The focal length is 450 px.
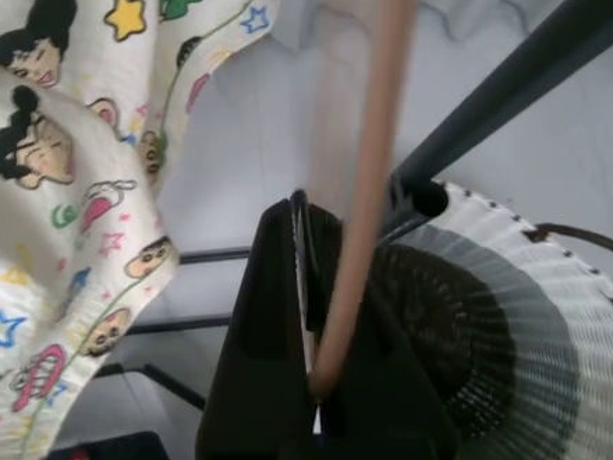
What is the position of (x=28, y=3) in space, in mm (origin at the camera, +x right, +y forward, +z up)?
(-102, 154, 83)

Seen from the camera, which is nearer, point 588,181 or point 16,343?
point 16,343

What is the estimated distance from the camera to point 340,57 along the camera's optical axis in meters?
1.138

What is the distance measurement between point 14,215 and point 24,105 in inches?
2.12

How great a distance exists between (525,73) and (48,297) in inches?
10.04

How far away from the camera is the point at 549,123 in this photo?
46.43 inches

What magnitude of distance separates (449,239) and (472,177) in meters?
0.377

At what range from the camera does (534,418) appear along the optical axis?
80.9cm

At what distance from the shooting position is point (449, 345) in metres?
1.037

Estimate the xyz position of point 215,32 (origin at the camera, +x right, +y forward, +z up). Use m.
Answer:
(-0.069, 0.334, 0.149)

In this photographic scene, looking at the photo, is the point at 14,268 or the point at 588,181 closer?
the point at 14,268

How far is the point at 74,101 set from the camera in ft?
0.687

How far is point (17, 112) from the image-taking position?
0.564 feet

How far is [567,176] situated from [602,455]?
2.313 feet

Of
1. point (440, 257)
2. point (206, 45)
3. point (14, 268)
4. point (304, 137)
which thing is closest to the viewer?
point (14, 268)

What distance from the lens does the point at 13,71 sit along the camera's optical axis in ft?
0.535

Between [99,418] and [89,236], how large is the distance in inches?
32.63

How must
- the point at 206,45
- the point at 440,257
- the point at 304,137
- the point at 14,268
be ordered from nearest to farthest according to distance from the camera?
the point at 14,268
the point at 206,45
the point at 440,257
the point at 304,137

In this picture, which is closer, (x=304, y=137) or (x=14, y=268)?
(x=14, y=268)

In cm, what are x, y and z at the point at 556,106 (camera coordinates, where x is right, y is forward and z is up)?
(62.3, 119.0, 30.9)

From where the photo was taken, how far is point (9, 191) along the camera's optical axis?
0.189m

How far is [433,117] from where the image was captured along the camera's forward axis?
3.755 feet

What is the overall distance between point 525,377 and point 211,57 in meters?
0.796
